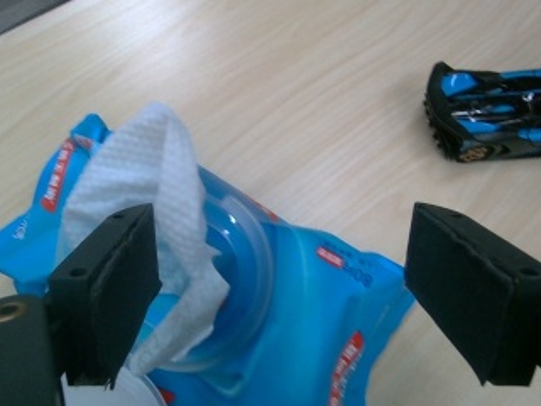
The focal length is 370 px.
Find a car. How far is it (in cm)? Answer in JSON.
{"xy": [521, 114], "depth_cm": 24.8}
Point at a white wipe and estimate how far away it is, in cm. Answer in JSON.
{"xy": [142, 170], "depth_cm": 13.2}
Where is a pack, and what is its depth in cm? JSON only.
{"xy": [327, 323], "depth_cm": 14.6}
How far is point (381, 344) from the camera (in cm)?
18.5
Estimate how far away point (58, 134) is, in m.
0.281
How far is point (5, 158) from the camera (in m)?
0.273
